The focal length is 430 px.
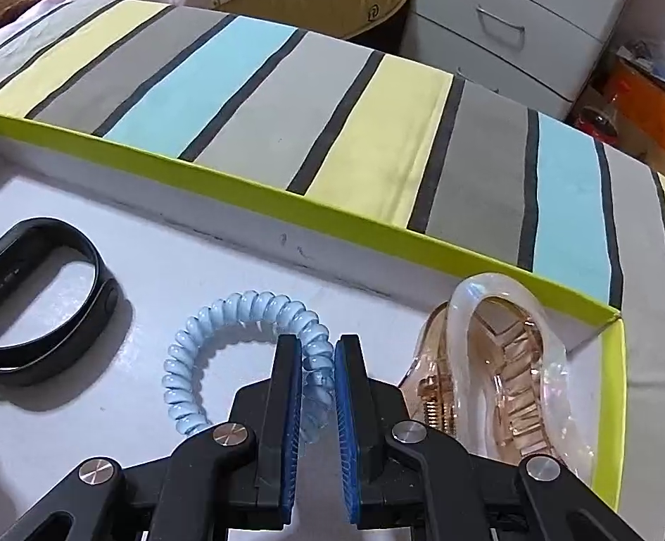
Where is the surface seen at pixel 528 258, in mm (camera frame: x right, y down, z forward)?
(87, -4, 178)

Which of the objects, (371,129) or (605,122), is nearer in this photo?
(371,129)

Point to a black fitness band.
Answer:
(35, 303)

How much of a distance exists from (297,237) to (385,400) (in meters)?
0.071

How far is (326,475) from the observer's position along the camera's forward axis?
4.78 inches

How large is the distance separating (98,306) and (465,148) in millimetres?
183

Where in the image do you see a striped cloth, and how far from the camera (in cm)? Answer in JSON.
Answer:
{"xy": [387, 107], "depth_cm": 21.8}

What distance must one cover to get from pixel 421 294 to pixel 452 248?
2.4cm

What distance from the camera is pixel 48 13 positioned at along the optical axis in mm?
247

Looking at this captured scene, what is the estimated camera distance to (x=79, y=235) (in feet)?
0.445

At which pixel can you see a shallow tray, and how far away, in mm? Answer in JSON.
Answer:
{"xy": [245, 190], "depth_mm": 136}

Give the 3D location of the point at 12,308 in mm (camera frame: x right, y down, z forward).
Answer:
(-120, 17, 130)

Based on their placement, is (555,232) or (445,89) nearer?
(555,232)

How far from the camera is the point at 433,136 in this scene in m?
0.210

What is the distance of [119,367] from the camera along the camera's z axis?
0.420 ft

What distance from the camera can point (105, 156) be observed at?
141 mm

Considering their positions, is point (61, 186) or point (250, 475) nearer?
point (250, 475)

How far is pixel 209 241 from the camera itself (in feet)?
0.513

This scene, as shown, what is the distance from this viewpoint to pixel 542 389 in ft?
0.357

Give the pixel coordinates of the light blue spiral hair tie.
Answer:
(240, 332)

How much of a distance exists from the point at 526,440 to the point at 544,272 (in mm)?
94
